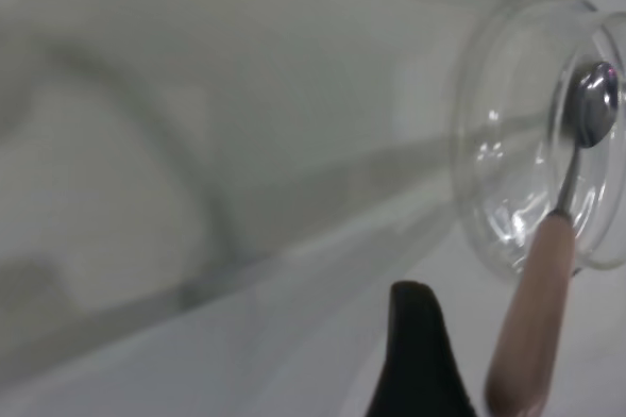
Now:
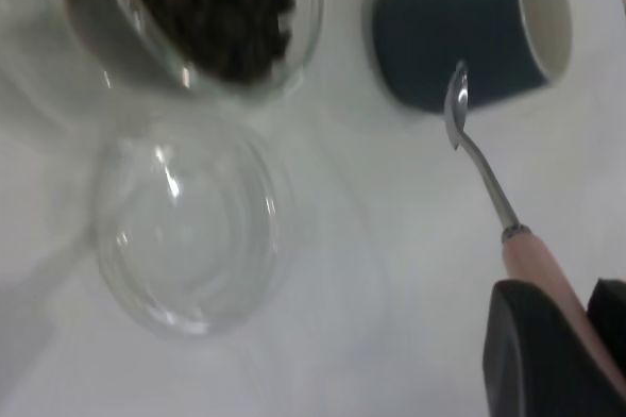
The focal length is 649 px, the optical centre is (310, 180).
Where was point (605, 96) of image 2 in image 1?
out of view
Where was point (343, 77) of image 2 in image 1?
out of view
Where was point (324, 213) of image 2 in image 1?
out of view
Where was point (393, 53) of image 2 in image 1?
out of view
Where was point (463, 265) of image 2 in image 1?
out of view
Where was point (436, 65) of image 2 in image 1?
out of view
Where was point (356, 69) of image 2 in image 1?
out of view
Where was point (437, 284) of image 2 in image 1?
out of view
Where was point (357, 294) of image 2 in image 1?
out of view
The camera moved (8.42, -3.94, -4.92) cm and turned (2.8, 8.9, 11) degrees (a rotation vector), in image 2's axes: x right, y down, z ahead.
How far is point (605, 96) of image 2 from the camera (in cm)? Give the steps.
In image 1: out of view, so can't triangulate
Depth by eye ≈ 71.5 cm
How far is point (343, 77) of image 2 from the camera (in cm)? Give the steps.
In image 1: out of view, so can't triangulate
Depth by eye ≈ 36.0 cm
